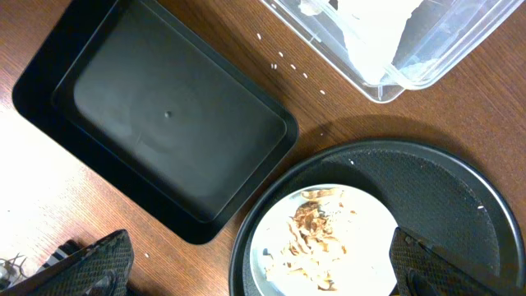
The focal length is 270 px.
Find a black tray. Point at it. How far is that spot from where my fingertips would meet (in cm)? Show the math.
Where the fingertips would meet: at (260, 243), depth ≈ 9.5 cm
Black tray: at (130, 91), depth ≈ 32.3 cm
Forward = object depth - fingertip depth = 32.3 - 9.5 = 22.8 cm
Right of the fingertips ≈ -16.1 cm
Down from the fingertips ≈ -10.3 cm
Straight-line distance = sqrt(forward^2 + right^2 + down^2) = sqrt(22.8^2 + (-16.1)^2 + (-10.3)^2) = 29.8 cm
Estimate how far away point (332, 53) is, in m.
0.312
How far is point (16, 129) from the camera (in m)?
0.331
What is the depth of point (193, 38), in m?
0.306
